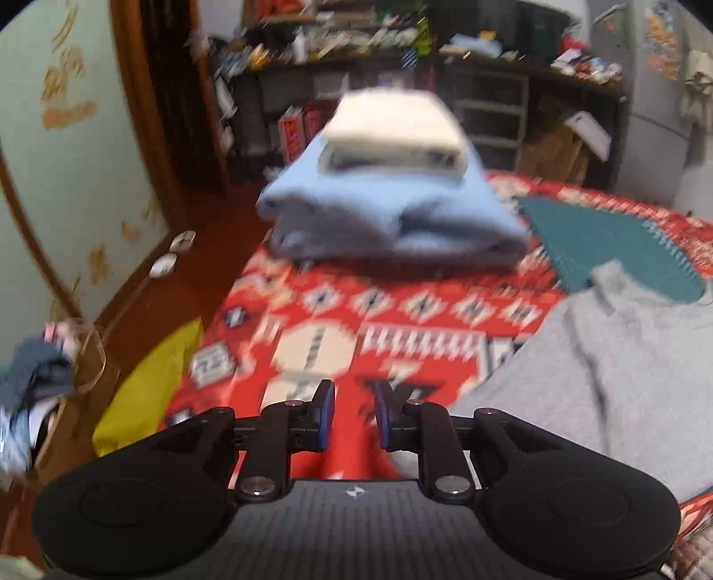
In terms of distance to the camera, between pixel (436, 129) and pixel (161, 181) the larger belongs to pixel (161, 181).
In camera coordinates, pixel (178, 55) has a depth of 1.3 m.
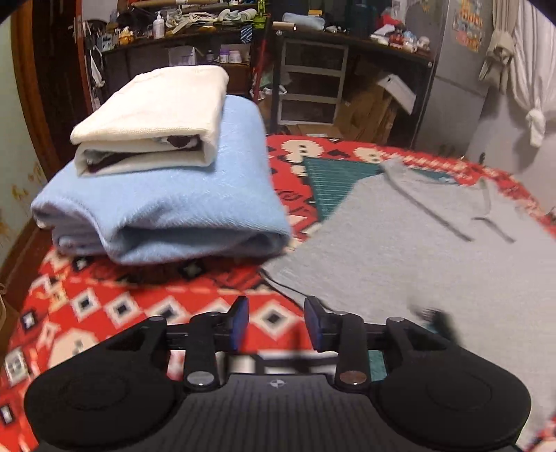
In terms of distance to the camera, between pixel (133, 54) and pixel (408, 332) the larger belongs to pixel (133, 54).
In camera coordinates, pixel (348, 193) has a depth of 0.3 m.
